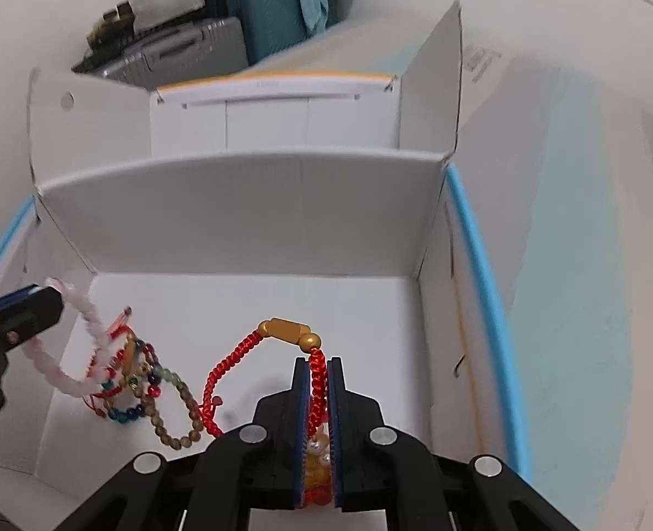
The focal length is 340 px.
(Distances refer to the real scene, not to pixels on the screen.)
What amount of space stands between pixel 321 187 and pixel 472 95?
23.08 inches

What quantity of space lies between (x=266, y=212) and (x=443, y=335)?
5.80 inches

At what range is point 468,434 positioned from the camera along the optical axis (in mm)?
136

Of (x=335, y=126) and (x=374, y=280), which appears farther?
(x=335, y=126)

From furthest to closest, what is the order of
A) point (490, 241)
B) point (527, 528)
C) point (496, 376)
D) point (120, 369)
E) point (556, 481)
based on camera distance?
point (490, 241)
point (120, 369)
point (556, 481)
point (496, 376)
point (527, 528)

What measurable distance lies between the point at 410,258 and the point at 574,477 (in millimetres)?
225

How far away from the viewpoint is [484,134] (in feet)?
1.59

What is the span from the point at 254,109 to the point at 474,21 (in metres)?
0.94

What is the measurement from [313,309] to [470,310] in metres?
0.14

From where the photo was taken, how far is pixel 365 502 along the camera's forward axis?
0.06 meters

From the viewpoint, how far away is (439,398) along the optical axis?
0.20m

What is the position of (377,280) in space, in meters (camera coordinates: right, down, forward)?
(0.043, 0.012, 0.285)

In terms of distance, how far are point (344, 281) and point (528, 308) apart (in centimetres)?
16.8

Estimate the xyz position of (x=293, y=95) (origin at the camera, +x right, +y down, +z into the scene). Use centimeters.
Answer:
(-4.2, -22.0, 39.6)

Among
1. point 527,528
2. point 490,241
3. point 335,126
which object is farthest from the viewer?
point 335,126

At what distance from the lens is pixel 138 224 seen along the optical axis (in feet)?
0.82

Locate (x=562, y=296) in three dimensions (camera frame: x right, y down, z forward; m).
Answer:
(0.227, 0.026, 0.267)

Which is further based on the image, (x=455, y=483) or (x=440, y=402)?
(x=440, y=402)

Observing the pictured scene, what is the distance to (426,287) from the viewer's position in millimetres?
251

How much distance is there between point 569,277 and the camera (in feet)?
0.93

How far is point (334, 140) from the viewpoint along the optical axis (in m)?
0.41

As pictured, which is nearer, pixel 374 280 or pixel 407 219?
pixel 407 219

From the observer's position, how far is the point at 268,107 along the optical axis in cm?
40.2
